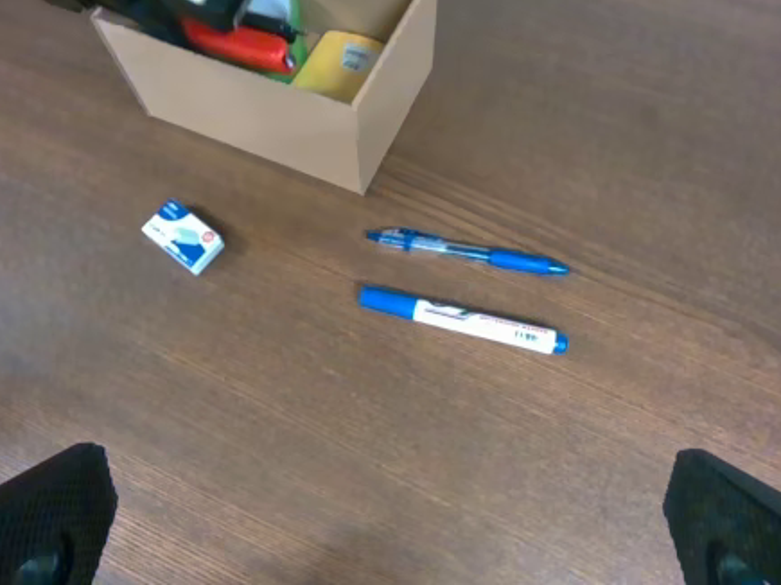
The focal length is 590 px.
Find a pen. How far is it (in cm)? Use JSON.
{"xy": [530, 336], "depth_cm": 37.9}
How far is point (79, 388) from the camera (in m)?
0.381
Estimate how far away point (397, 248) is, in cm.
41.9
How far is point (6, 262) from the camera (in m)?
0.418
